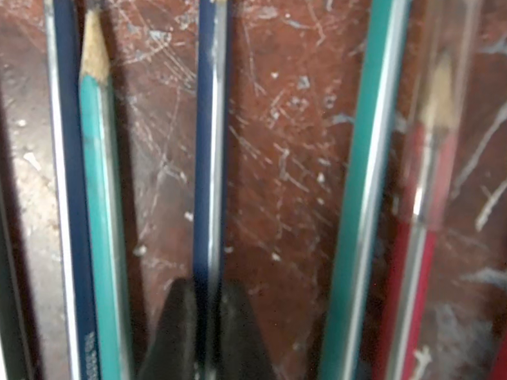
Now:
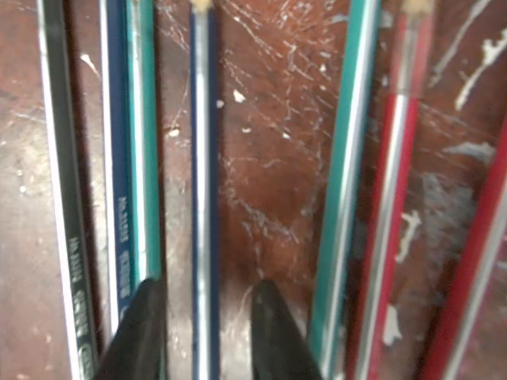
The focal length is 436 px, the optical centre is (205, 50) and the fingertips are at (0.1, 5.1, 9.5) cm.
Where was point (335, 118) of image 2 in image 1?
[336, 239]
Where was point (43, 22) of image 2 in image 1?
out of view
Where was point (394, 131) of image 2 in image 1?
[408, 266]
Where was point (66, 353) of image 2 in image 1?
out of view
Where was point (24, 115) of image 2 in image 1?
out of view
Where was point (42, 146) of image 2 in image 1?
out of view
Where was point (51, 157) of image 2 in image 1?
out of view
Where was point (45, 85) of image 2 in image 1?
out of view
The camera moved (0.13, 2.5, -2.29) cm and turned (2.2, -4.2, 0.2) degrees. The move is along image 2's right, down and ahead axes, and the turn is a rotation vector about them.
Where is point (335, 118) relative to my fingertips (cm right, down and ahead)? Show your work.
In image 1: (336, 239)
Lens distortion: small
Without the rotation = (336, 239) rotated by (-2.2, 4.2, -0.2) degrees = (375, 264)
Parallax in y = 264 − 118 = 146 px
Pixels from centre = 264 − 50 = 214 px
Depth = (focal length × move down − pixels from centre × move ahead) ÷ parallax = (436 × 2.5 − 214 × (-2.29)) ÷ 146 = (1090 − (-490.06)) ÷ 146 = 1580.06 ÷ 146 = 10.8 cm
Right of the camera = (x − centre x) × depth ÷ focal length = (335 − 205) × 10.8 ÷ 436 = 3.2 cm
Down from the camera = (y − centre y) × depth ÷ focal length = (118 − 50) × 10.8 ÷ 436 = 1.7 cm
From the fingertips = (right, down, depth) − fingertips = (3.2, 1.7, 10.8) − (0.1, 5.1, 9.5) = (3.1, -3.4, 1.3) cm
Between the fingers? no
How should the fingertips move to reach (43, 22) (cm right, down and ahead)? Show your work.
In image 1: out of view, so can't triangulate
Depth ≈ 12.2 cm
Right of the camera = (x − centre x) × depth ÷ focal length = (43 − 205) × 12.2 ÷ 436 = -4.5 cm
Down from the camera = (y − centre y) × depth ÷ focal length = (22 − 50) × 12.2 ÷ 436 = -0.8 cm
From the fingertips = (right, down, depth) − fingertips = (-4.5, -0.8, 12.2) − (0.1, 5.1, 9.5) = (-4.6, -5.9, 2.7) cm
Between the fingers? no
